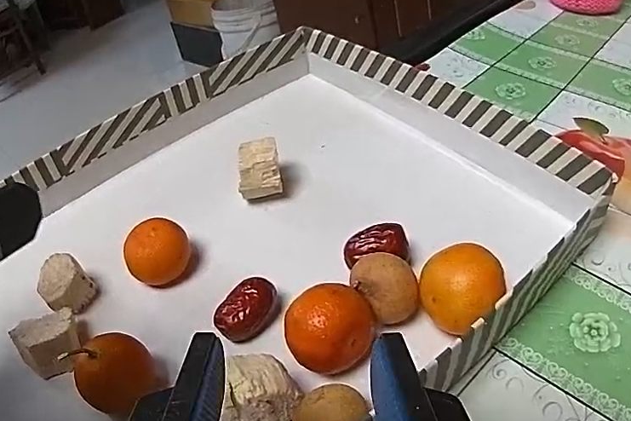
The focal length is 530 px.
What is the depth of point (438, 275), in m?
0.187
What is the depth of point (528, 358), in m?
0.185
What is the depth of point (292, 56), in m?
0.342
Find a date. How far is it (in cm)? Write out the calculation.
Position in the image: (386, 236)
Endpoints: (343, 248), (407, 239)
Apparent size = sqrt((407 - 343)^2 + (248 - 239)^2) = 65 px
Physical size: about 2.7 cm
Depth = focal length * physical size / apparent size = 530 * 2.7 / 65 = 22.0 cm
